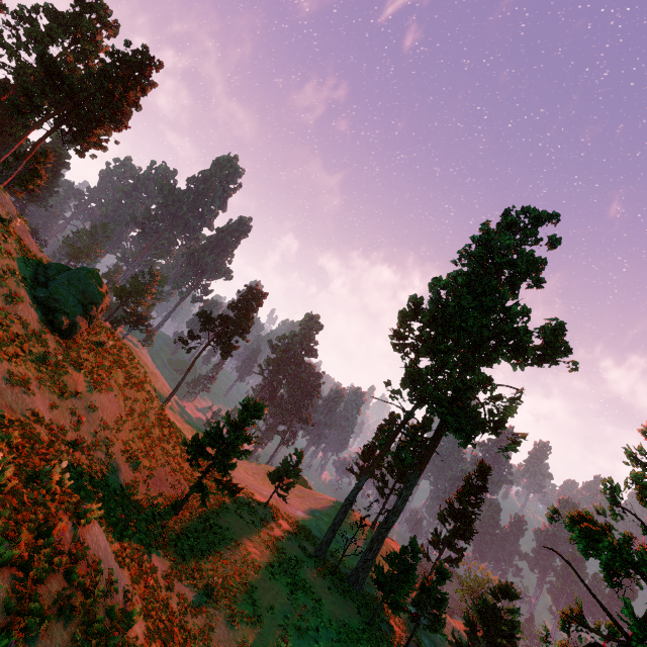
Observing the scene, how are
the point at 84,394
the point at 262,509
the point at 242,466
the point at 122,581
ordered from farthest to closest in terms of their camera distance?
the point at 242,466, the point at 262,509, the point at 84,394, the point at 122,581

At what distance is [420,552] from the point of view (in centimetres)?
2267

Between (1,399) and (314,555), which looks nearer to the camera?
(1,399)

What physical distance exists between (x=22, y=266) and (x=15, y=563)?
15.6 meters

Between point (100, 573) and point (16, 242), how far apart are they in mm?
16362

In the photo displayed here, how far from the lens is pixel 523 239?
127 ft

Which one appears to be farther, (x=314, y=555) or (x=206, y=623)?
(x=314, y=555)

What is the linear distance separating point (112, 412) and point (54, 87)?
37.1 meters

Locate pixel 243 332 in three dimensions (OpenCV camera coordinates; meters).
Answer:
(-13.56, 1.45, 54.56)

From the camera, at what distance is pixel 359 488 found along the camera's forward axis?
29.3 m

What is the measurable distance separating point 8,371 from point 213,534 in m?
16.1

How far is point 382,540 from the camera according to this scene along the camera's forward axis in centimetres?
2778

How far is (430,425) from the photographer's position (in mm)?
45344

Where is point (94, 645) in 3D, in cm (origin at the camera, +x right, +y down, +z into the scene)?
(-487, 684, 688)

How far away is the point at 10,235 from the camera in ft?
52.6

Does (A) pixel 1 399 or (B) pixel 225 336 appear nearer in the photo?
(A) pixel 1 399

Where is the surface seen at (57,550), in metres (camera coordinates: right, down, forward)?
(-6.28, 5.35, 7.63)

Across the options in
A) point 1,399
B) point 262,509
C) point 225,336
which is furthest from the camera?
point 225,336

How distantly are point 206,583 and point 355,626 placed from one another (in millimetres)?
10292

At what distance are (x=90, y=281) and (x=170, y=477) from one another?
14320mm

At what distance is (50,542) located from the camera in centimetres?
739

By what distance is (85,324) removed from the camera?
19172 millimetres

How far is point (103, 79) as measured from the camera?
37.7m
